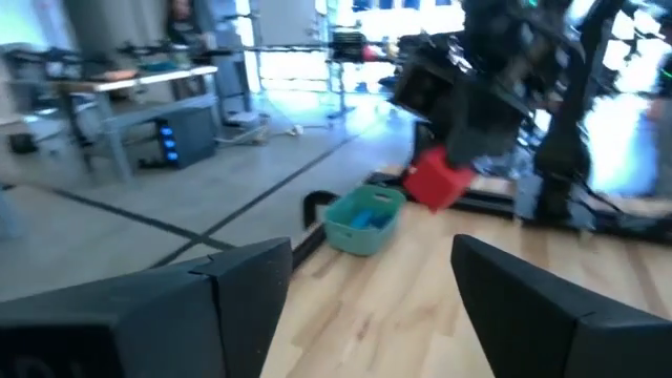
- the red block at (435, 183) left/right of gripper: right
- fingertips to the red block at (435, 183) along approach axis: 0.123m
